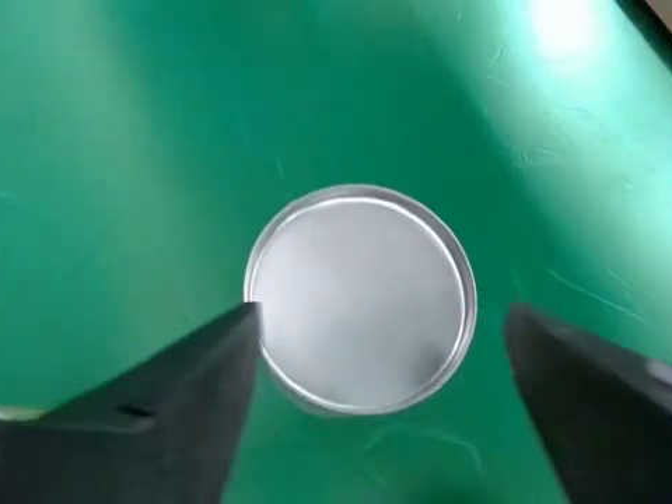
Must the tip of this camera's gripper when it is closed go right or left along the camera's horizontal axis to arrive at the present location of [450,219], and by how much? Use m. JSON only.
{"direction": "right", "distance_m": 0.051}

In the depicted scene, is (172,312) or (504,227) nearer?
(172,312)

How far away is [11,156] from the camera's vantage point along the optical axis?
0.811 feet

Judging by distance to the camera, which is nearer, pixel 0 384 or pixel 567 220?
pixel 0 384

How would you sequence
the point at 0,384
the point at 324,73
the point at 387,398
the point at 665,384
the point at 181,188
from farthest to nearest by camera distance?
the point at 324,73, the point at 181,188, the point at 0,384, the point at 387,398, the point at 665,384

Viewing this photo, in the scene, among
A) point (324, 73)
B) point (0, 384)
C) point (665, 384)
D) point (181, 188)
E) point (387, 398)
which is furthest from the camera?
point (324, 73)

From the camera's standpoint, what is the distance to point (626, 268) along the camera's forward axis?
0.254 meters

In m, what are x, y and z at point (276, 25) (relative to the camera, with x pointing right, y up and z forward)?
(-0.039, 0.149, 0.298)

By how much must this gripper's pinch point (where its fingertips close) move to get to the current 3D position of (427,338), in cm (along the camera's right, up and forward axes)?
(1.3, -0.7, 2.1)

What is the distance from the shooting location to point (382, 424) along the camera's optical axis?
0.699 ft

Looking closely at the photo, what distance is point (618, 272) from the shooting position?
0.253 m

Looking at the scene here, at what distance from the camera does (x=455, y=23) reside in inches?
12.34

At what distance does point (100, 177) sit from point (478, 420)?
23.3 cm

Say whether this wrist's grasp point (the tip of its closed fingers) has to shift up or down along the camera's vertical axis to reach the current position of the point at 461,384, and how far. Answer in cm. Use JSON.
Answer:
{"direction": "down", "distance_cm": 4.7}

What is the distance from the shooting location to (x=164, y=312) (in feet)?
0.733

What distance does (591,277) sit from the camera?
0.251 metres

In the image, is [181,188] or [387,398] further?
[181,188]

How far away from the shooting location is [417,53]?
299 millimetres

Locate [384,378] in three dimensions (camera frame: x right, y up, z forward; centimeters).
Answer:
(1.4, -3.5, 12.7)

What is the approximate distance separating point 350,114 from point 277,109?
0.044m

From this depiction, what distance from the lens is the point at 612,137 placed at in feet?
0.946

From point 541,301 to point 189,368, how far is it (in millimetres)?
218

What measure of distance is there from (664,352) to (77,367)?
29.7cm

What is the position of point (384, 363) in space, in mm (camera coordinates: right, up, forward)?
(14, -31, 127)

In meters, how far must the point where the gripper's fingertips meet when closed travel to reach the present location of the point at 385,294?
0.023

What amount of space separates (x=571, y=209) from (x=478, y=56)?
12.2 centimetres

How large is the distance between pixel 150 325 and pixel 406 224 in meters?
0.146
